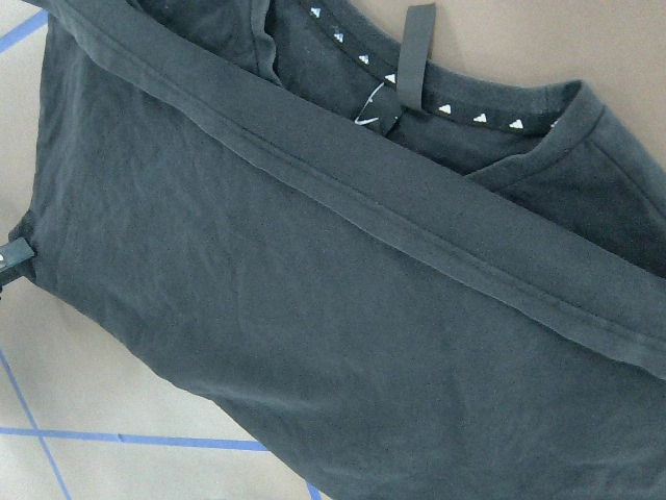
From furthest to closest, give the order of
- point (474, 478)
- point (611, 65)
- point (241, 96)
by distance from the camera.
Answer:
point (474, 478) > point (241, 96) > point (611, 65)

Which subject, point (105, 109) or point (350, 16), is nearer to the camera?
point (350, 16)

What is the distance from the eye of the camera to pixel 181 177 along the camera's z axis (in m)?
0.357

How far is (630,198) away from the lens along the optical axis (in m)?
0.249

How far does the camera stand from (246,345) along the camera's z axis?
1.249ft

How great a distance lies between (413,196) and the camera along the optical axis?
282mm

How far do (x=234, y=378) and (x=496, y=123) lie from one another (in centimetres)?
27.9

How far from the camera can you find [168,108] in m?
0.344

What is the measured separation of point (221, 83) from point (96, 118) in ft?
0.418

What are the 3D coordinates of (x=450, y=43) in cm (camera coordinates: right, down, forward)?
(6.3, -11.1, 26.0)

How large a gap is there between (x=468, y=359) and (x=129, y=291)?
288 mm

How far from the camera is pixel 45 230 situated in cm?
44.2

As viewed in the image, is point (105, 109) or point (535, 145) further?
point (105, 109)

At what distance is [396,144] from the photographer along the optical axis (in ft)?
0.931

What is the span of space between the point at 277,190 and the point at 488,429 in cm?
21.3

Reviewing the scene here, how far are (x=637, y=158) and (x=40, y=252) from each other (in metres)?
0.485

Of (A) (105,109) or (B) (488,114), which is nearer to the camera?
(B) (488,114)

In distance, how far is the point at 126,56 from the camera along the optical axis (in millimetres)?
333

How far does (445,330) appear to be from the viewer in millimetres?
310

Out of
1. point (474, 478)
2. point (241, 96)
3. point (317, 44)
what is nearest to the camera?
point (317, 44)

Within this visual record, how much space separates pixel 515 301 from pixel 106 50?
1.055 feet

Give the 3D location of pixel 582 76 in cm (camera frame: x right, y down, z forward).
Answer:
(12.5, -8.6, 24.1)

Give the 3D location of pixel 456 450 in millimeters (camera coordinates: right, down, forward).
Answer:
(85, 140, 334)
